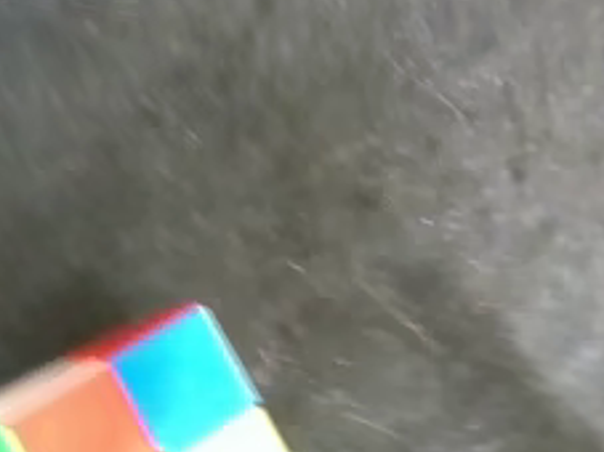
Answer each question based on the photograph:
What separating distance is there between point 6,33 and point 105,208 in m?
0.054

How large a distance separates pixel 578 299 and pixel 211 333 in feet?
0.522

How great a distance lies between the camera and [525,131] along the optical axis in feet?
1.006

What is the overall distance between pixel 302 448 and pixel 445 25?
0.474 feet

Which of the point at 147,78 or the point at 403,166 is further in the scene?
the point at 403,166

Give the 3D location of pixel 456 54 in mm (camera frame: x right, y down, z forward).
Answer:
(47, -54, 300)

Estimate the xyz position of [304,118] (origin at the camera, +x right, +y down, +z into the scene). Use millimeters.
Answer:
(-1, -31, 267)

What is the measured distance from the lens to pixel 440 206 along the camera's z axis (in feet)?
0.931

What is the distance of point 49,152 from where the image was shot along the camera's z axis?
0.227m

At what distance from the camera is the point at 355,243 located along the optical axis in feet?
0.874

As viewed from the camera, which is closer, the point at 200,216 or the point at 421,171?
the point at 200,216

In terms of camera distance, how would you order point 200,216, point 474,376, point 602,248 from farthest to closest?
point 602,248 > point 474,376 > point 200,216

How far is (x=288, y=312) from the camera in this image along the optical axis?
251 millimetres

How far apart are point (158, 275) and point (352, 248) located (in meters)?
0.062

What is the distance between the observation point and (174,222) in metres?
0.240

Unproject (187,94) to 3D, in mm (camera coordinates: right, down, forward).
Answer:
(-33, -37, 250)

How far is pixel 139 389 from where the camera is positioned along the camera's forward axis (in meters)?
0.173

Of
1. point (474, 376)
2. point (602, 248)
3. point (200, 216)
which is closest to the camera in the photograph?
point (200, 216)

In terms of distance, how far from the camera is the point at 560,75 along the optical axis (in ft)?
1.047

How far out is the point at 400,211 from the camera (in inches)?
10.87

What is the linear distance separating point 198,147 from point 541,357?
0.129 metres

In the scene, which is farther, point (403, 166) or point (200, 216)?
point (403, 166)

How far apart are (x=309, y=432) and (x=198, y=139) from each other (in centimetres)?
8.8
